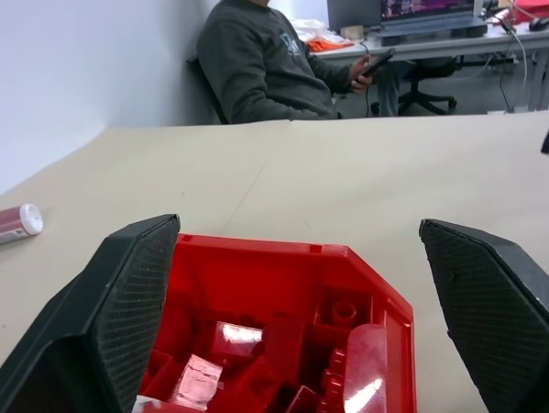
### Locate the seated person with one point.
266,64

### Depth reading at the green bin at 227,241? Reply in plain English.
No green bin in view, so I can't say.

